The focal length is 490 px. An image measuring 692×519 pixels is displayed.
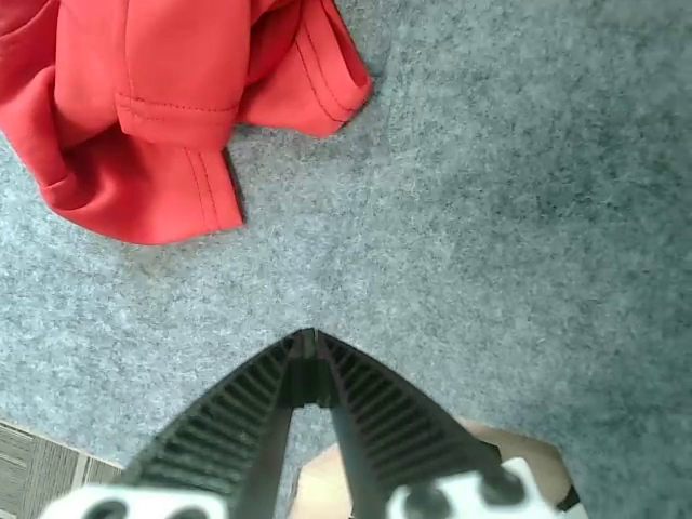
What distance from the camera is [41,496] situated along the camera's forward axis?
3.630 feet

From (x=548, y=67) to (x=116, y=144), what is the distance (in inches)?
7.94

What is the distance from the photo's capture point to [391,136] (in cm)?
22.4

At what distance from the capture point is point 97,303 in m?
0.260

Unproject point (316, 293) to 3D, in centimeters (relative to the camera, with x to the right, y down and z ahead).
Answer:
(-1.4, 1.6, 23.9)

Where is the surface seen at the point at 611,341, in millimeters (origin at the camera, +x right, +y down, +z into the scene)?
(120, 36, 219)

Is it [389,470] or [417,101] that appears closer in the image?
[389,470]

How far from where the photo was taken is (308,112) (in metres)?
0.209

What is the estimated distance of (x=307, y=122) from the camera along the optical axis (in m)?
0.210

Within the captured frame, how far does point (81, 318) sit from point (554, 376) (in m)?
0.240

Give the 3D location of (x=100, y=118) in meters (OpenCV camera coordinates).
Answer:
(-0.105, -0.061, 0.211)

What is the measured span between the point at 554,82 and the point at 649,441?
0.165m

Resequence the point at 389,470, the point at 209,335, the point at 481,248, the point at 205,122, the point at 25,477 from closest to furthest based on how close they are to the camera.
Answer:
the point at 389,470, the point at 205,122, the point at 481,248, the point at 209,335, the point at 25,477

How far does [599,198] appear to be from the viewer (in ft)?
0.702

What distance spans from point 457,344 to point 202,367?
13.1 centimetres

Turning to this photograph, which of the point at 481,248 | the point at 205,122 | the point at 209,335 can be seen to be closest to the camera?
the point at 205,122

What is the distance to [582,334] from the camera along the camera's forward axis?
22.0 centimetres

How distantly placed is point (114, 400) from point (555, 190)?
9.76 inches

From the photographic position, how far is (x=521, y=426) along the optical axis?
0.225m

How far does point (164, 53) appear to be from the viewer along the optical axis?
182 mm

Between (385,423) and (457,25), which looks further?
(457,25)

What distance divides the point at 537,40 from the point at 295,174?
121 millimetres

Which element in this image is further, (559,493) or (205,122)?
(559,493)
